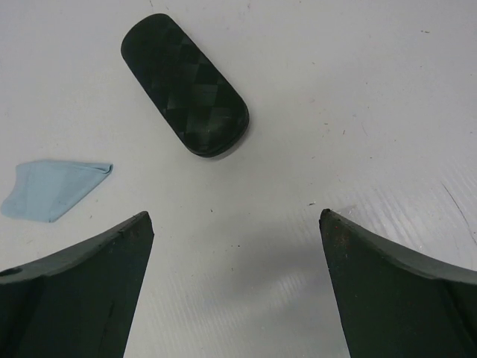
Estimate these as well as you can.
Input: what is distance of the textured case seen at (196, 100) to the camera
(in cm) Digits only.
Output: 22.8
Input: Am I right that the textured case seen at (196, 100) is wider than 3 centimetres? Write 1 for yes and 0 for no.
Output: 1
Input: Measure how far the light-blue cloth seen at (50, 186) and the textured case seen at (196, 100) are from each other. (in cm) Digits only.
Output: 19.5
